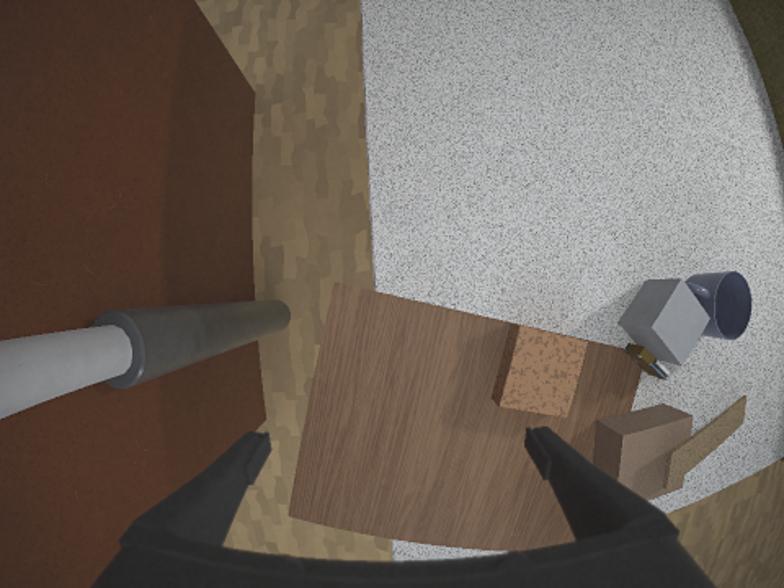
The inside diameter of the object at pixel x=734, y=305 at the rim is 8 centimeters.
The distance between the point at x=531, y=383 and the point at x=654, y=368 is 15 centimeters.
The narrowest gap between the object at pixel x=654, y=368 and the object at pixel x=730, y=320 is 7 centimeters.
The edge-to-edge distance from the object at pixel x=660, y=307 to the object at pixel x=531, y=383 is 6 centimeters.
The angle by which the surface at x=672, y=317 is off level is 0°.
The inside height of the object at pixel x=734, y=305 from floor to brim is 6 centimeters.
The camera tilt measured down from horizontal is 89°.
